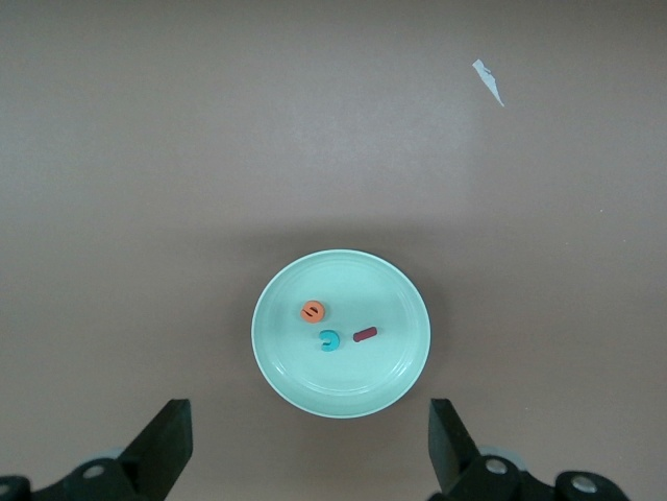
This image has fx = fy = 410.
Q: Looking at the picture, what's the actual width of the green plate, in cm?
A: About 19.6 centimetres
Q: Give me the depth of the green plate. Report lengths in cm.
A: About 47.5 centimetres
